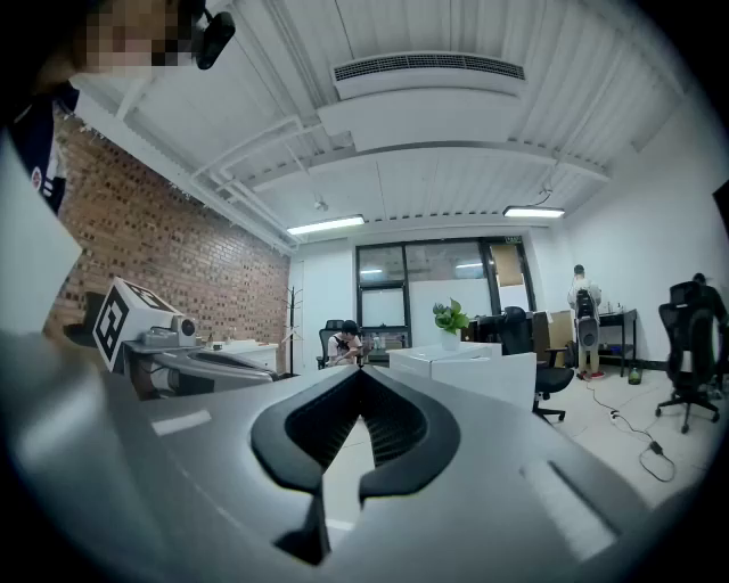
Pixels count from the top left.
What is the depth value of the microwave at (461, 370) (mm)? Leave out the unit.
443
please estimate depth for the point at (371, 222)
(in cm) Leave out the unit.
302.8
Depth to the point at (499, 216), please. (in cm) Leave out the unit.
253.4
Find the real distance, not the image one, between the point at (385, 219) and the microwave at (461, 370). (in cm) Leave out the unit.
288.2
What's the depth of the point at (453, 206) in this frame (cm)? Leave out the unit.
250.6
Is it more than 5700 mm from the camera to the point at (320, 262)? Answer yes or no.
no
